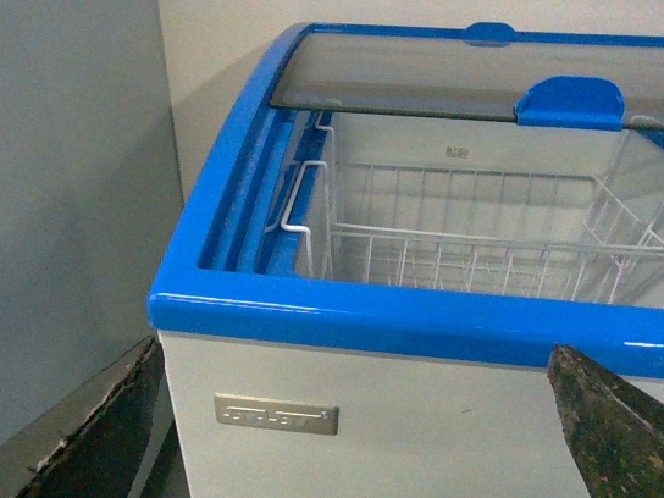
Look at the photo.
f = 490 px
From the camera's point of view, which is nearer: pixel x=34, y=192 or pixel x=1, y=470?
pixel x=1, y=470
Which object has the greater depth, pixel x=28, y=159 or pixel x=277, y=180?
pixel x=28, y=159
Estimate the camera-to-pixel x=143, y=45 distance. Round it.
~0.71 m
